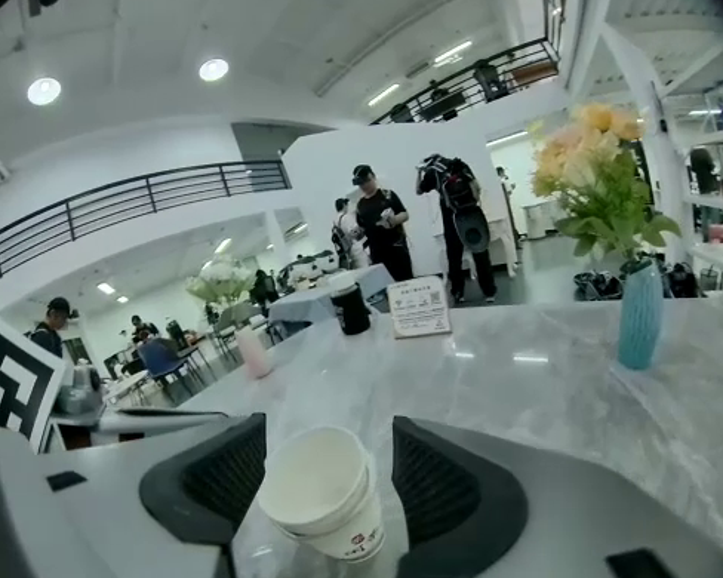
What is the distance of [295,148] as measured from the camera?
4.206 metres

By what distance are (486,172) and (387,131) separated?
1610 millimetres

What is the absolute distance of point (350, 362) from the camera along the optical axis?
44.0cm

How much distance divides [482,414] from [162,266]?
5389 mm

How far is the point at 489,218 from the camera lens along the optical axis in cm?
279.3

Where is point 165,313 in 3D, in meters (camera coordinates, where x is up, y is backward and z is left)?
(-0.438, -3.623, 4.097)

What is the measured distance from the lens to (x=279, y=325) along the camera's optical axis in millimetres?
1743

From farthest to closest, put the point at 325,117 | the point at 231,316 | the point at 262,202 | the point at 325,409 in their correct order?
the point at 325,117 > the point at 262,202 > the point at 231,316 > the point at 325,409

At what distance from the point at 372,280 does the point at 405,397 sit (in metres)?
1.330

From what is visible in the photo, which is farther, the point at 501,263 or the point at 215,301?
the point at 501,263

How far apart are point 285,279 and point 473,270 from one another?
300.5cm

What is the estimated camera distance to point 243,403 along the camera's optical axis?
381mm

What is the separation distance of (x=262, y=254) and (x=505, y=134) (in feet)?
18.876

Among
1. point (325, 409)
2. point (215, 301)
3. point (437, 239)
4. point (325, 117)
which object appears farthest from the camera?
point (325, 117)

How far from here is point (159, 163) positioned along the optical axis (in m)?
2.823

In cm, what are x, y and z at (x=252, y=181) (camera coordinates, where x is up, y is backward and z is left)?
(230.2, -413.9, 219.9)

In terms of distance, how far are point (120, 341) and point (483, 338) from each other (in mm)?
5735

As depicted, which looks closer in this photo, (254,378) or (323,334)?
(254,378)

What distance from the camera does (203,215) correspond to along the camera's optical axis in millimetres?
3318

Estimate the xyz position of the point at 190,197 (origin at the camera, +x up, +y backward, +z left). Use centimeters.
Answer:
(173.1, -322.2, 300.1)

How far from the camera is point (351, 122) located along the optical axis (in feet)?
18.512

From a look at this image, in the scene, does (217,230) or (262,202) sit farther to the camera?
(262,202)

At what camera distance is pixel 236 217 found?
3.740 metres
